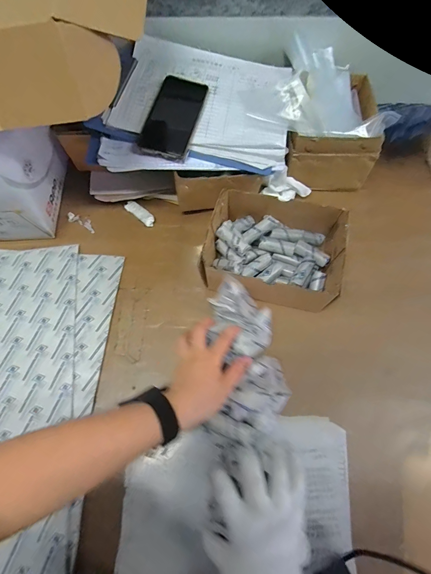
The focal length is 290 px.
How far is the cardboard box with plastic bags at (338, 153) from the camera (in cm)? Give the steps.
Edge pixels: (352, 74), (352, 191)
True size ≈ 22.1 cm
Size in pixels = 191 - 74 = 117 px
Depth = focal length × true size / size in pixels = 290 × 22.1 / 117 = 54.8 cm
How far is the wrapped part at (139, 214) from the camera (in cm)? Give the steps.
Edge pixels: (126, 203), (153, 225)
True size ≈ 6.8 cm
Size in pixels = √((153 - 126)² + (225 - 203)²) = 35 px
Depth = focal length × true size / size in pixels = 290 × 6.8 / 35 = 56.3 cm
